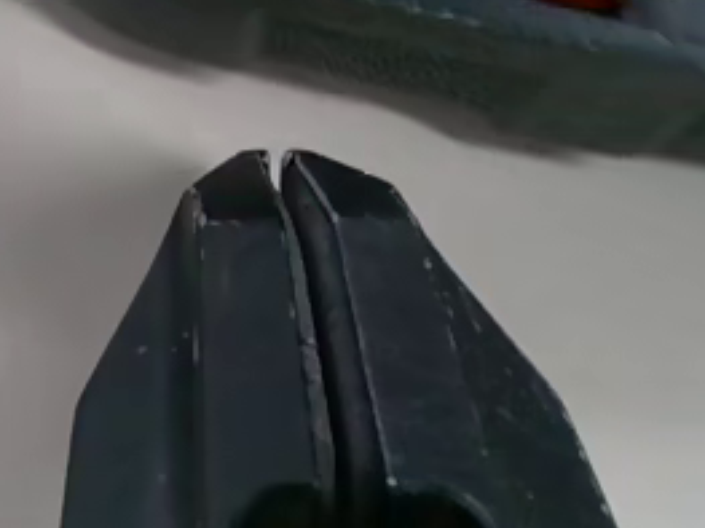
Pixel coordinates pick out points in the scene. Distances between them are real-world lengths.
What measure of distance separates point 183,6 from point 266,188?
2.7 centimetres

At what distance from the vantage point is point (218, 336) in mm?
67

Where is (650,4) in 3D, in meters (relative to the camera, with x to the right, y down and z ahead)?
(0.029, -0.026, 0.108)

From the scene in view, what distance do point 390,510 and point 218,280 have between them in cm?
1.9

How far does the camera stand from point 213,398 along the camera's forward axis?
0.206 feet

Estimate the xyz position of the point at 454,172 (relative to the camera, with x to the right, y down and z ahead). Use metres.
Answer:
(0.011, -0.010, 0.122)

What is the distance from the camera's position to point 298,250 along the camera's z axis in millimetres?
76

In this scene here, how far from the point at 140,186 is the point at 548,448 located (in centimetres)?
5.9

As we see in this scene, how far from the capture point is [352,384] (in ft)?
0.213

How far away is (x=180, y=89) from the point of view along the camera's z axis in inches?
4.54

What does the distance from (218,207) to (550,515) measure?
0.107 ft

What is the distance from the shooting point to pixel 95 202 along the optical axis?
4.28 inches

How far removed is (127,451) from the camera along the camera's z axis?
63 millimetres

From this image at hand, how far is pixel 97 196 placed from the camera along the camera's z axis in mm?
109

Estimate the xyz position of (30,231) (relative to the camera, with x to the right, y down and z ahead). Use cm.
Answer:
(-3.3, -0.3, 10.6)

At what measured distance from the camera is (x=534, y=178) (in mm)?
124

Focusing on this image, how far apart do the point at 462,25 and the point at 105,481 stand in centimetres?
5.7
